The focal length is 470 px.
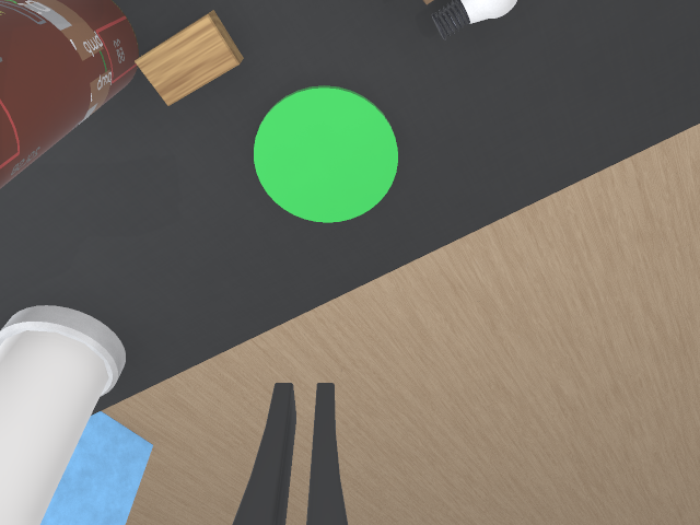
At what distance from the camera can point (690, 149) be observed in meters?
1.248

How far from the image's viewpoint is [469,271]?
4.872 feet

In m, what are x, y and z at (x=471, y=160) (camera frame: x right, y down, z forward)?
(0.073, -0.062, 0.286)

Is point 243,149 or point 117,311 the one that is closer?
point 243,149

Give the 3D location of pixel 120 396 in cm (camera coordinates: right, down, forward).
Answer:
(-20.1, 11.7, 41.6)

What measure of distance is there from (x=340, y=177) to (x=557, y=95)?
0.130 m

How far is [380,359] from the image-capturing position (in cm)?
172.2

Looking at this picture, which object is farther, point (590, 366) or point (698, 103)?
point (590, 366)

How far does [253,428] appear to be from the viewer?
1.965 metres

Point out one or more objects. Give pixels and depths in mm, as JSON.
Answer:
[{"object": "bulb", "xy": [469, 13], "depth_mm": 221}, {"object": "coaster", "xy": [325, 154], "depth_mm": 279}, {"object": "block", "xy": [190, 58], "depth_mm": 237}, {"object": "can", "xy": [57, 71], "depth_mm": 175}]

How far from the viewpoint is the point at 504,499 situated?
234.1 centimetres

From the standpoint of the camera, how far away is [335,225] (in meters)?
0.313

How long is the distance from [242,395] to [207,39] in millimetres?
1756

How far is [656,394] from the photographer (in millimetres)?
1860

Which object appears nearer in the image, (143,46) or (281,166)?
(143,46)

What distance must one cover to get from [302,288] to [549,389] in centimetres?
176.2

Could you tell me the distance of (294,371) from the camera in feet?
5.762

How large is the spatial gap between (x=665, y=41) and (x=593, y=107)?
0.145 feet
